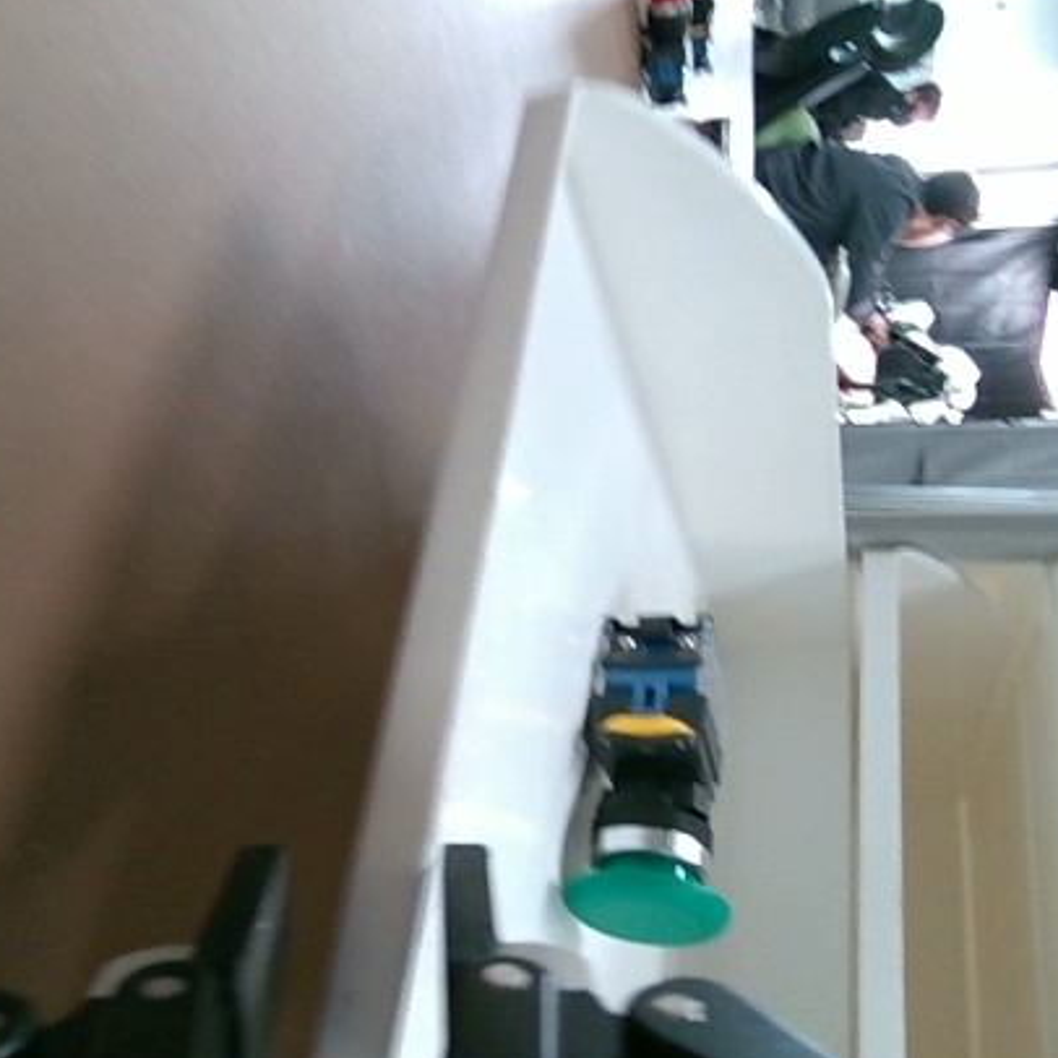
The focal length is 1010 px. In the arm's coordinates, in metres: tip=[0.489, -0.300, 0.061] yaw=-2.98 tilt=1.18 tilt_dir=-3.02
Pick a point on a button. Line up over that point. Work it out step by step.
Button: pixel (650, 772)
Where the gripper would land: (31, 838)
Gap right in the picture ≈ 0.117 m
Gap up in the picture ≈ -0.017 m (measured parallel to the ground, though from here the point appears above the landing spot)
Picture right, in the arm's axes = (cos(yaw), sin(yaw)) = (cos(-2.98), sin(-2.98)) = (-0.987, -0.161)
Picture up, in the arm's axes = (-sin(yaw), cos(yaw)) = (0.161, -0.987)
Move = gap right * picture right + gap up * picture up = 0.117 * (-0.987, -0.161) + (-0.017) * (0.161, -0.987) = (-0.118, -0.002) m
Goal = tip + move = (0.489, -0.300) + (-0.118, -0.002) = (0.371, -0.302) m
Distance to move = sqrt((-0.118)^2 + (-0.002)^2) = 0.118 m
Lined up to begin with (within 0.02 m)? 0.118 >= 0.02, so no
